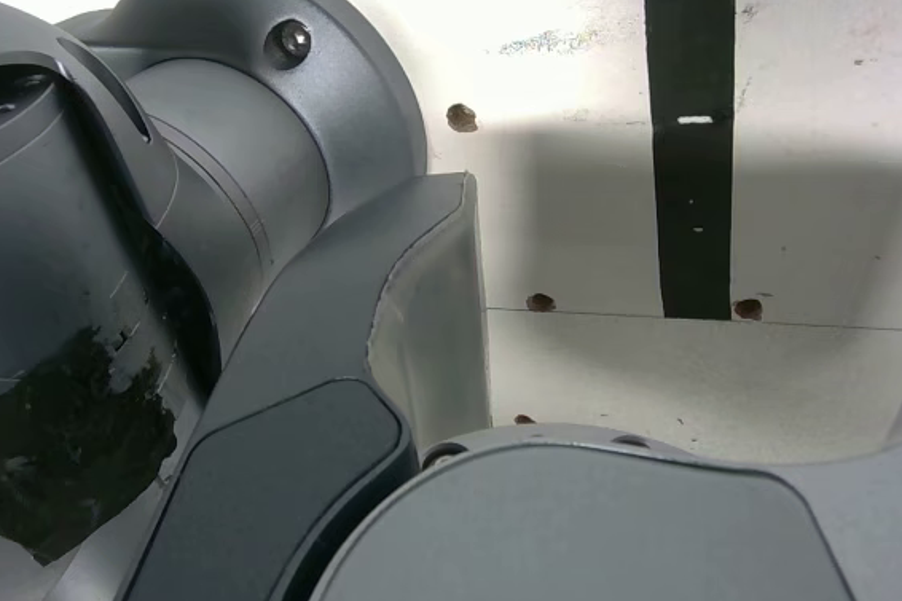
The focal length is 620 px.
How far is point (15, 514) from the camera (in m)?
0.100
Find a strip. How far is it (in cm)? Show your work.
Pixel: (694, 93)
Opposite edges: (649, 86), (733, 86)
Span in the image = 733 - 649 = 84 px
True span ~ 2.0 cm
Distance = focal length * true span / span in the image = 620 * 2.0 / 84 = 14.8 cm
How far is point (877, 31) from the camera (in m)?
0.135
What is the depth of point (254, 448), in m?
0.069
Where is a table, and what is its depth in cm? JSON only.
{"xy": [856, 62], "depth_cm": 14.0}
